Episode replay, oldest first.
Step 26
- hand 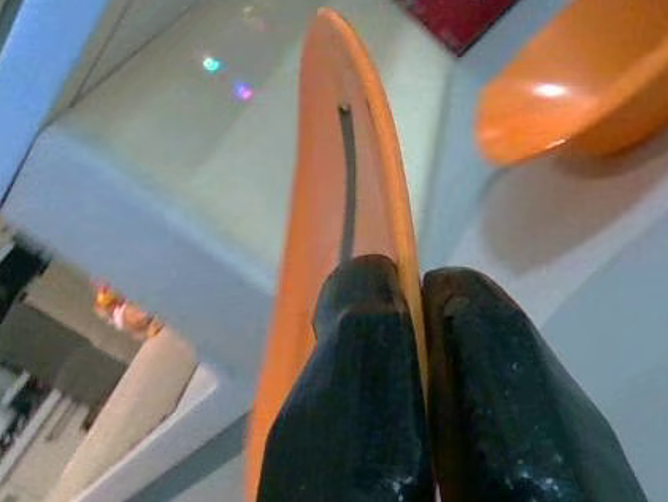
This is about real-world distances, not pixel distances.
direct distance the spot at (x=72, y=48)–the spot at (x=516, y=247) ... 288 millimetres
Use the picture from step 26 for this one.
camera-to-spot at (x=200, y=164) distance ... 485 millimetres
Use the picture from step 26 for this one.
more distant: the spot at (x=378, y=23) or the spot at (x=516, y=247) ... the spot at (x=378, y=23)
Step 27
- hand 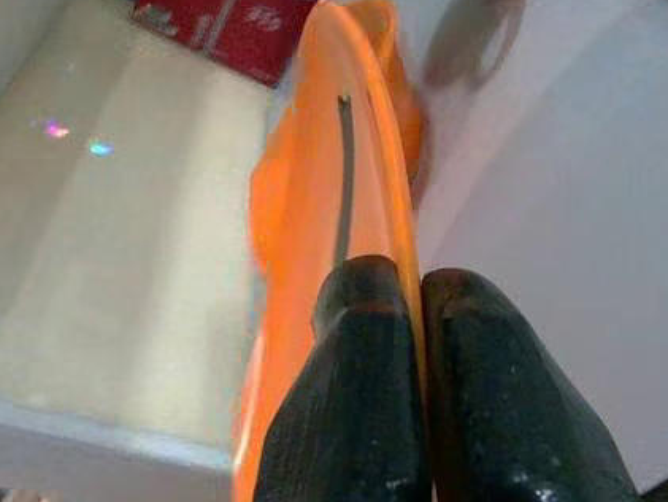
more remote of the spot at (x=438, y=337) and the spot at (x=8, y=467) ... the spot at (x=8, y=467)
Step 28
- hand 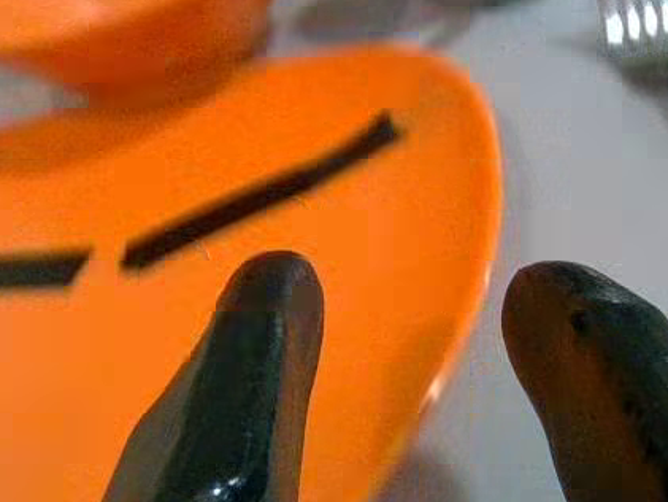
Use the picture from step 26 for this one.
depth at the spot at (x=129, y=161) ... 445 millimetres
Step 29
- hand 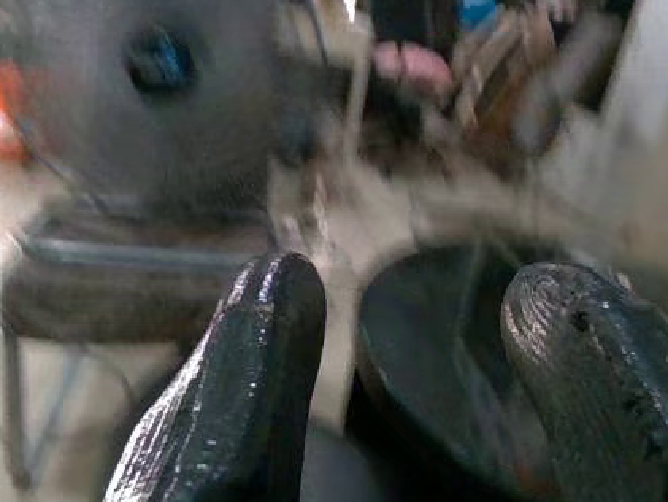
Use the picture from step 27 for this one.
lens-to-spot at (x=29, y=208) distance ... 553 millimetres
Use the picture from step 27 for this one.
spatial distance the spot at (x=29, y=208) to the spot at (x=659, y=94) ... 499 millimetres
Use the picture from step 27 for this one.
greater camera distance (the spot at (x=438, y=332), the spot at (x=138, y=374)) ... the spot at (x=138, y=374)
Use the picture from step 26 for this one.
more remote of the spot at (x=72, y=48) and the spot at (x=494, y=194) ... the spot at (x=494, y=194)
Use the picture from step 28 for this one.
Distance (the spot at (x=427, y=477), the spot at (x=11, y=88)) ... 315 millimetres
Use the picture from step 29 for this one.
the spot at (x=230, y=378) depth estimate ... 68 millimetres
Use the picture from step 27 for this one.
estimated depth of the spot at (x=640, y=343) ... 192 millimetres
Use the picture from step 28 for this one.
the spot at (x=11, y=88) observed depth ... 341 millimetres
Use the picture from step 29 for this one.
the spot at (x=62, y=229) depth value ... 1017 millimetres
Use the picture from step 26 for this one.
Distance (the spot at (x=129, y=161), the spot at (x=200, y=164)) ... 57 millimetres
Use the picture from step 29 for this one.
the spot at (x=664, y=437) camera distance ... 61 millimetres
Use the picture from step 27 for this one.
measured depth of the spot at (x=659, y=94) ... 218 millimetres
